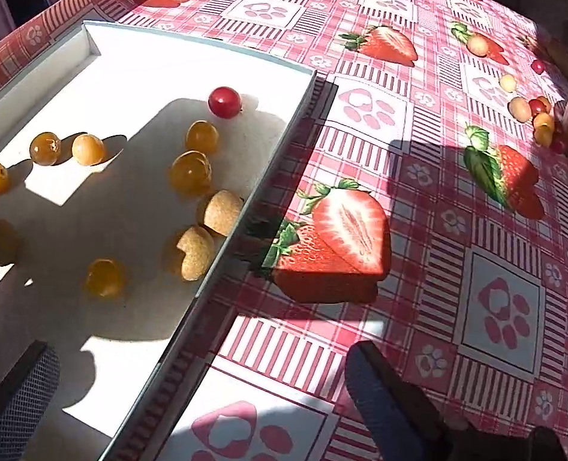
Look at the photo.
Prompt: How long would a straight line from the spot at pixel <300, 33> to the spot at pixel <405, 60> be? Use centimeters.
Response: 10.5 cm

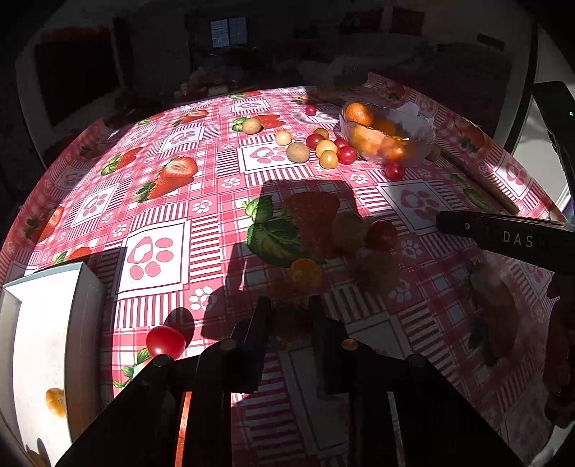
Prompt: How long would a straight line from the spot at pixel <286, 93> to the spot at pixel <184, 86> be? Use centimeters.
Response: 152.6 cm

